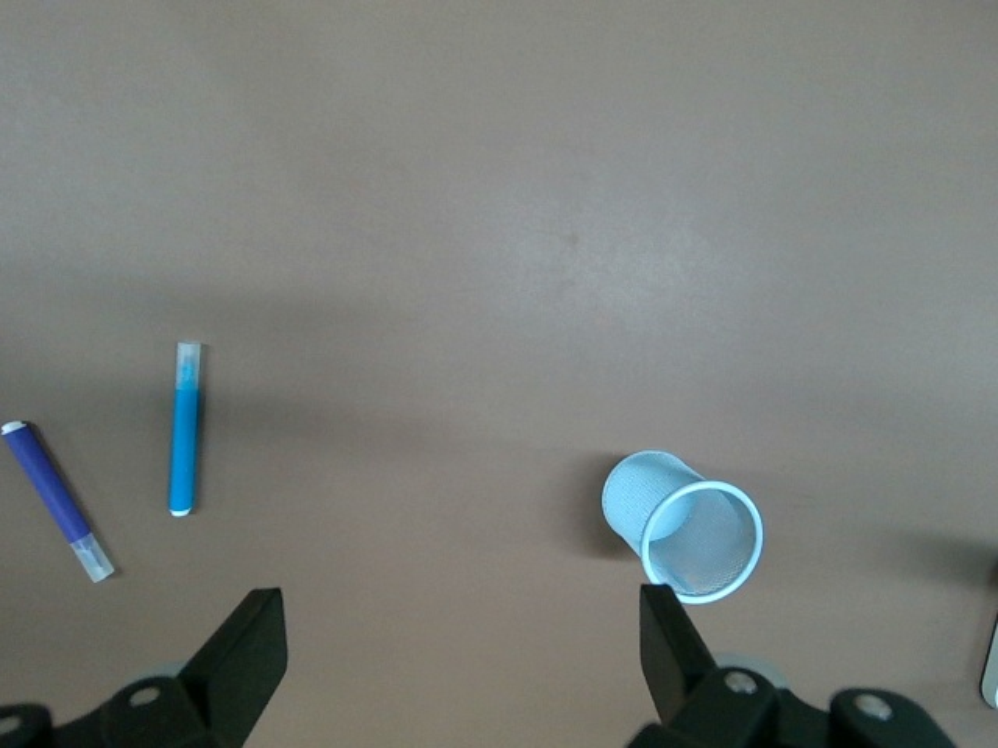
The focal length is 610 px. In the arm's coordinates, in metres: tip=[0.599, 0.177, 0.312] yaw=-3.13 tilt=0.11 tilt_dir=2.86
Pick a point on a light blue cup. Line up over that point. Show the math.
Light blue cup: at (686, 522)
Where the gripper would land: (442, 394)
Gap right in the image ≈ 0.203 m
Gap up in the image ≈ -0.117 m
Image right, in the arm's axes = (cos(yaw), sin(yaw)) = (cos(-3.13), sin(-3.13)) = (-1.000, -0.012)
Image up, in the arm's axes = (-sin(yaw), cos(yaw)) = (0.012, -1.000)
Move = gap right × image right + gap up × image up = 0.203 × (-1.000, -0.012) + (-0.117) × (0.012, -1.000) = (-0.204, 0.115) m
New position = tip + move = (0.599, 0.177) + (-0.204, 0.115) = (0.395, 0.292) m
Length of the move = √((-0.204)² + 0.115²) = 0.234 m
Lined up before moving (within 0.02 m)? 0.234 ≥ 0.02, so no
